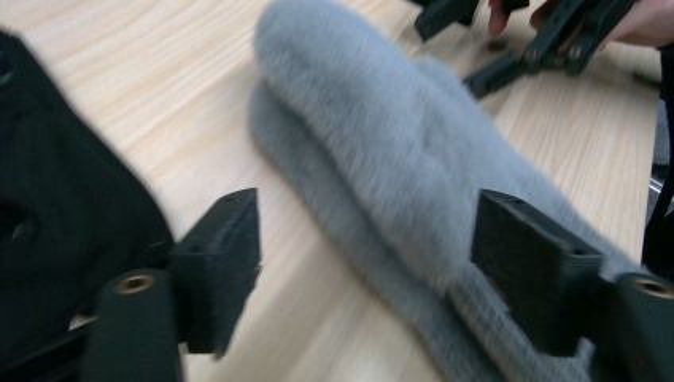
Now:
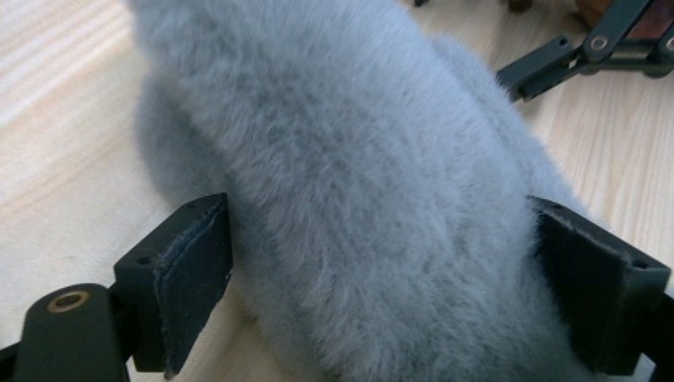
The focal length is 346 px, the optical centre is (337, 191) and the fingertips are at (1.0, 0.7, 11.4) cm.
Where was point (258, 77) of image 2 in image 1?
[321, 78]
